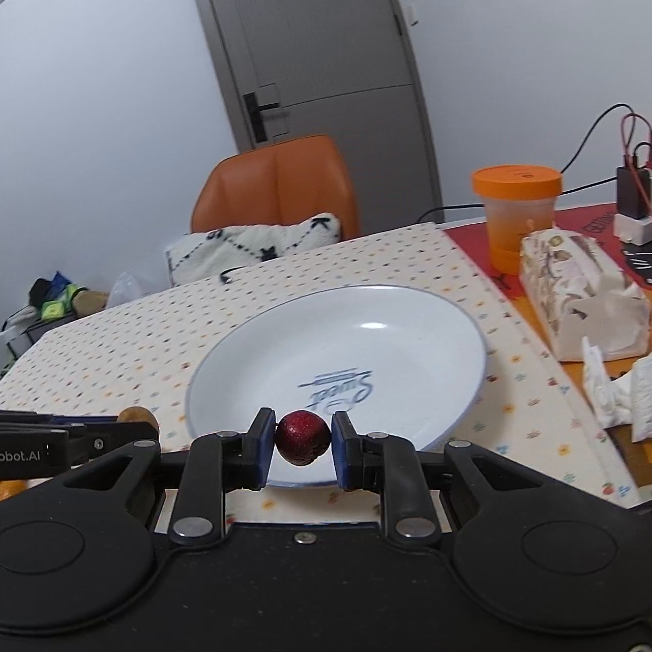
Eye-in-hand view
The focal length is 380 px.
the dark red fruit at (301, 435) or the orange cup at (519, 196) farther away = The orange cup.
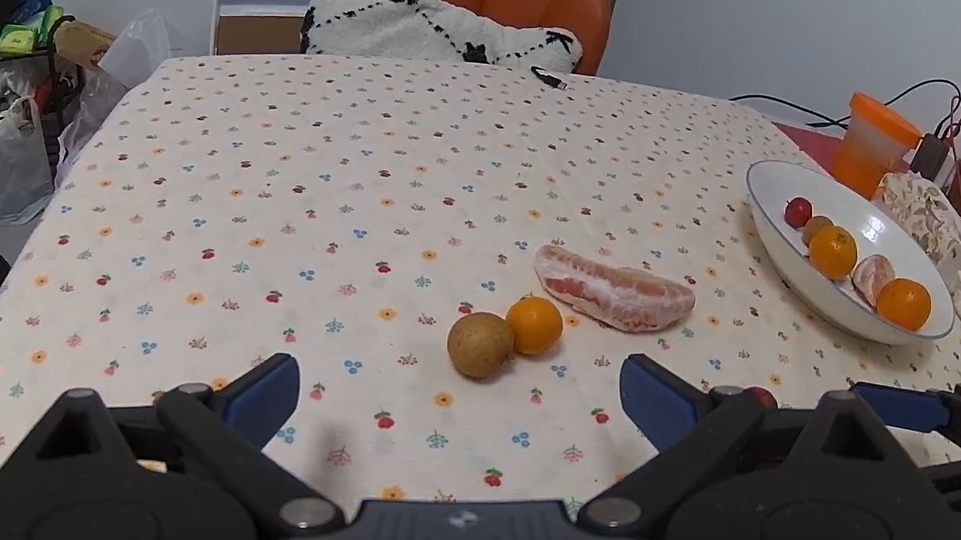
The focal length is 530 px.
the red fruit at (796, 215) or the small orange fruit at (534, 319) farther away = The red fruit.
